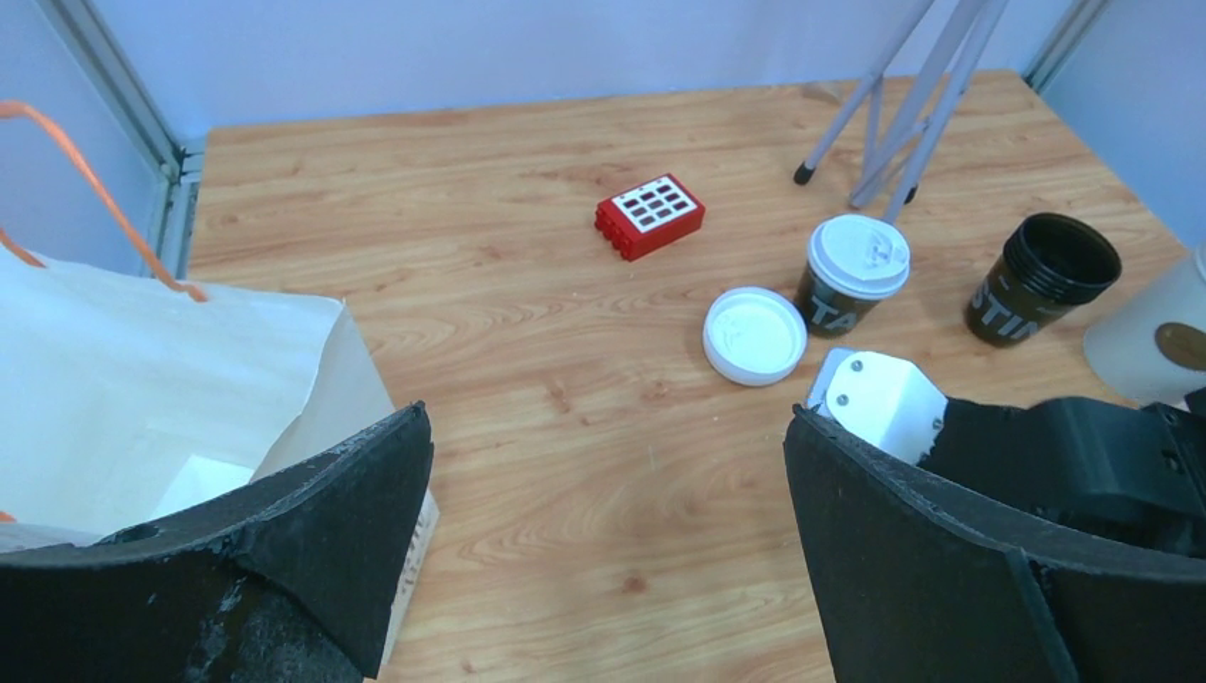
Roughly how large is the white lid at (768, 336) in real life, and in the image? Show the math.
Real size ≈ 9.4 cm
Opposite edges: (703, 336), (805, 336)
Size in pixels = 805 − 703 = 102 px
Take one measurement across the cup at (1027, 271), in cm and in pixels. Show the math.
Real size ≈ 7.9 cm
Opposite edges: (1004, 244), (1063, 313)
Size in pixels = √((1063 − 1004)² + (313 − 244)²) = 91 px
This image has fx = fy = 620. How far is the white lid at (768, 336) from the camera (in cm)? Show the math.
Depth = focal length × real size ÷ size in pixels = 620 × 9.4 ÷ 102 = 57.1 cm
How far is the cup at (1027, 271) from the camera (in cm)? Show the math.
Depth = focal length × real size ÷ size in pixels = 620 × 7.9 ÷ 91 = 53.8 cm
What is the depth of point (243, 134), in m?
0.696
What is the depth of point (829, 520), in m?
0.119
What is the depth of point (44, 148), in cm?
50.0
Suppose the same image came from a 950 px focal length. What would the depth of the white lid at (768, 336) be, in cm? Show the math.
Depth = focal length × real size ÷ size in pixels = 950 × 9.4 ÷ 102 = 87.5 cm
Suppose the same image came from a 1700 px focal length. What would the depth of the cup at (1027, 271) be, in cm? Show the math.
Depth = focal length × real size ÷ size in pixels = 1700 × 7.9 ÷ 91 = 147.6 cm
